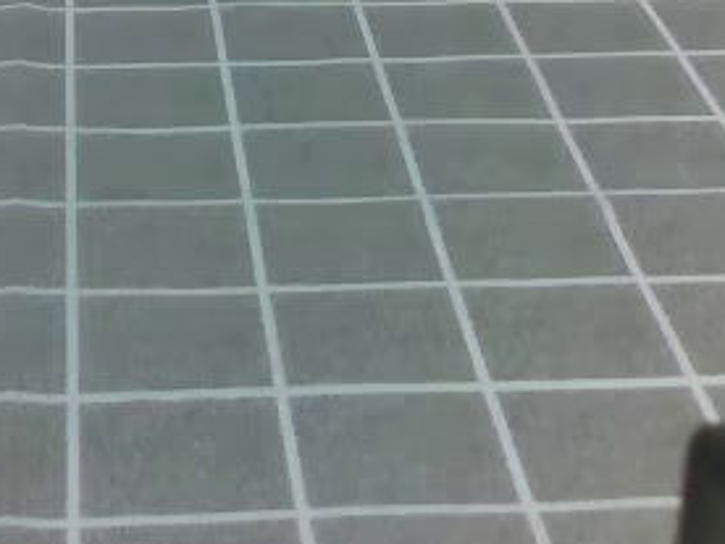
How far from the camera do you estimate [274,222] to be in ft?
1.257

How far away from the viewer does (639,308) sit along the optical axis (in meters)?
0.367

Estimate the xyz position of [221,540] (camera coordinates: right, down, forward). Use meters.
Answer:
(-0.026, 0.050, 0.299)

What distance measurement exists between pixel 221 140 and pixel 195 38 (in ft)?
0.182

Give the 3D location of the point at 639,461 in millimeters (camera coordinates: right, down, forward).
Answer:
(54, 37, 327)

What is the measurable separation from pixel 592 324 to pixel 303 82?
0.394ft

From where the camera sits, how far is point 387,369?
0.343 metres

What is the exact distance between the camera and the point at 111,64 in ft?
1.441

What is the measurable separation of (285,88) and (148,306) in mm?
104

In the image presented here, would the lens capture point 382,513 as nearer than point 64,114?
Yes

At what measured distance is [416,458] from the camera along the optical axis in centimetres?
32.1

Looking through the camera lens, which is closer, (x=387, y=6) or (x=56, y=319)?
(x=56, y=319)

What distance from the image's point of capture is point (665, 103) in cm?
44.4

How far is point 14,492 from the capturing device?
30.3cm

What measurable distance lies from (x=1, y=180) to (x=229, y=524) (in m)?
0.129

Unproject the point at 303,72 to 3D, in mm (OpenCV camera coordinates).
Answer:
(-16, -55, 443)

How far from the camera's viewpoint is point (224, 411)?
0.327m

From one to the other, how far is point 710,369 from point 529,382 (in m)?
0.039

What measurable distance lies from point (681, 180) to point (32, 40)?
181mm

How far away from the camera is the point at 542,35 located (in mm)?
470

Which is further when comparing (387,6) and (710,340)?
(387,6)
